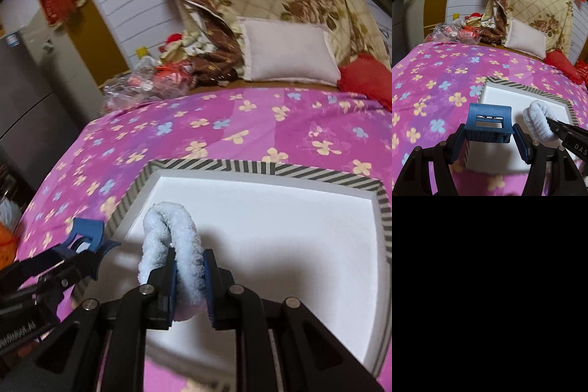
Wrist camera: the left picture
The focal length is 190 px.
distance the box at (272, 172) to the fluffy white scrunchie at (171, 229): 147 millimetres
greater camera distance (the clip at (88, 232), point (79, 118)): Point (79, 118)
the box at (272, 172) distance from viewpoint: 207 millimetres
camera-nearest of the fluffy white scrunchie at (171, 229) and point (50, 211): The fluffy white scrunchie at (171, 229)
